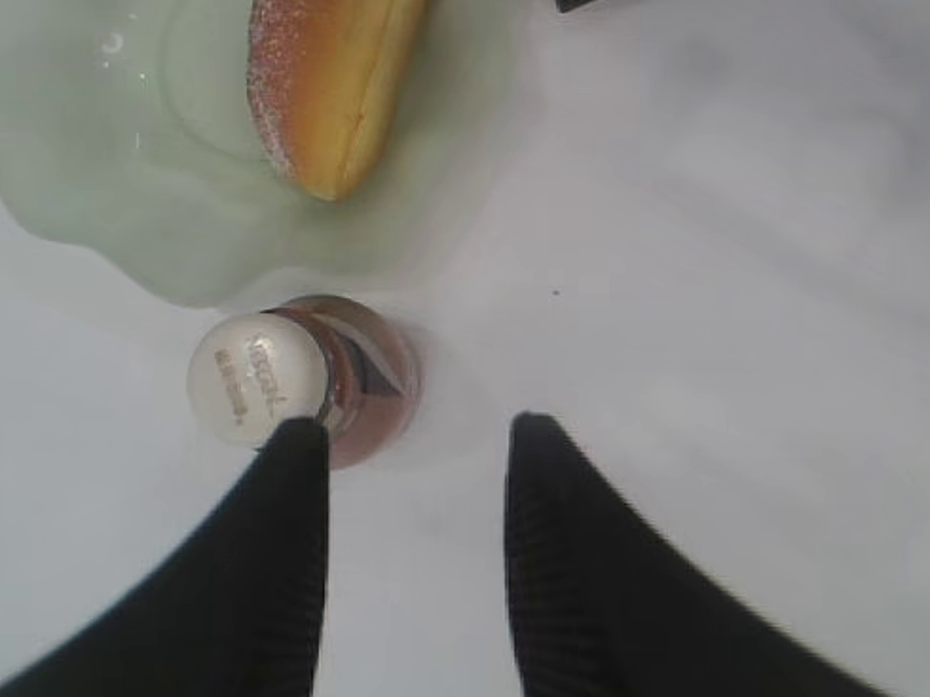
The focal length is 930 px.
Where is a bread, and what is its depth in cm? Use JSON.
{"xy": [340, 4], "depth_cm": 34.1}
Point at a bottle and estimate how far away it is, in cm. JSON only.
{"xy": [317, 356], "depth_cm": 22.7}
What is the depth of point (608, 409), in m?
0.37
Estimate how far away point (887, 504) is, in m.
0.35
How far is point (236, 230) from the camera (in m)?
0.38
